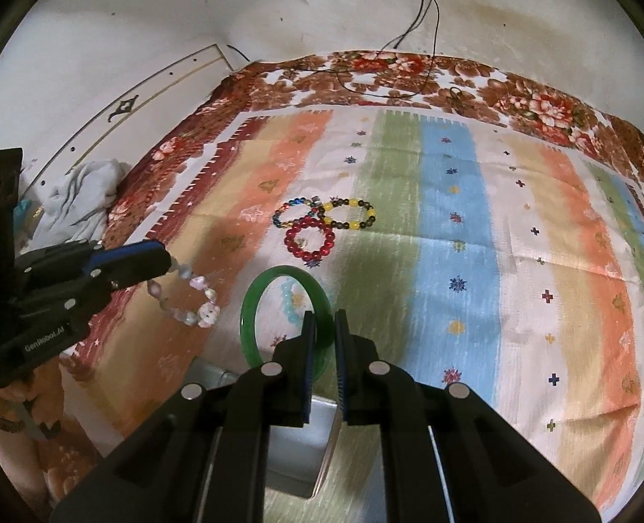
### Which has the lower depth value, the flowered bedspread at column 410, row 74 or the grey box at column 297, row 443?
the grey box

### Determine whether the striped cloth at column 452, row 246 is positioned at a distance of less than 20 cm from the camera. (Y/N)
N

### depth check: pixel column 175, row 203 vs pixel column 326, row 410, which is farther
pixel column 175, row 203

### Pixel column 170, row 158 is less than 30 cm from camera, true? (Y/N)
N

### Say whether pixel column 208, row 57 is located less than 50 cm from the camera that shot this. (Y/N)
N

